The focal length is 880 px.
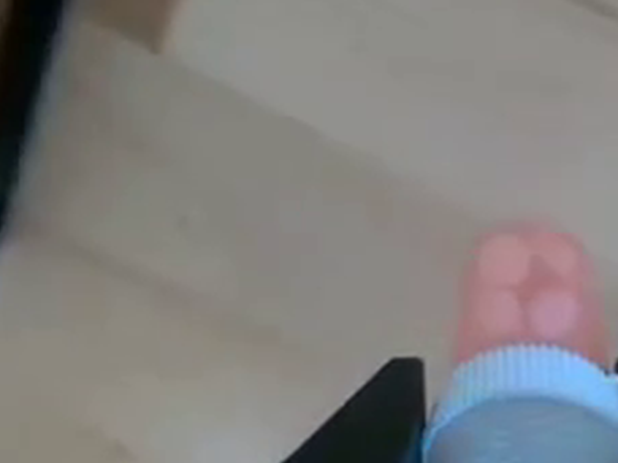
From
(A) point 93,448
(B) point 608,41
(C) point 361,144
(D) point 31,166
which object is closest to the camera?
(B) point 608,41

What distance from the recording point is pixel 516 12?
0.532ft

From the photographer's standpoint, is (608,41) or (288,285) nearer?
(608,41)

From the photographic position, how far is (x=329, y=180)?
185 millimetres

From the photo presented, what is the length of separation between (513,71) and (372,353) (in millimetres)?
72

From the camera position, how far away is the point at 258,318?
7.98 inches

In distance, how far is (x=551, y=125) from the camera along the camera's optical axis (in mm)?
169

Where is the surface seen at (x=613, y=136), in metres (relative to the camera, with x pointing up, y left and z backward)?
(0.019, -0.060, -0.167)

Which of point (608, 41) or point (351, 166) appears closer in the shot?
point (608, 41)

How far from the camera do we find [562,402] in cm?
8.7

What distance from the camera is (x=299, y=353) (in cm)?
20.4

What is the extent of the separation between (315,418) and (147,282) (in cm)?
5.0

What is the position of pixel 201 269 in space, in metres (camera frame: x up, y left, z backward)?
(-0.008, 0.023, -0.201)

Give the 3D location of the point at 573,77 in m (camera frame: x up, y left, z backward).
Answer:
(0.030, -0.051, -0.164)

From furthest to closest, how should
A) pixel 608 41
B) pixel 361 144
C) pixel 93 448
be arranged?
pixel 93 448 > pixel 361 144 > pixel 608 41

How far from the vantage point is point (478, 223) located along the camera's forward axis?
0.181 m

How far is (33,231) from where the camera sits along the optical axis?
208mm

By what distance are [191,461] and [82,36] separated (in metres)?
0.105

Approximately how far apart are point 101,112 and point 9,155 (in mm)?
23

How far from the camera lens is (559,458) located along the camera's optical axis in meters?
0.088

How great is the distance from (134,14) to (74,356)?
8.5 centimetres

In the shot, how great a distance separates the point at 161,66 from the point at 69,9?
0.069ft

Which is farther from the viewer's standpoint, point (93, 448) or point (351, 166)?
point (93, 448)
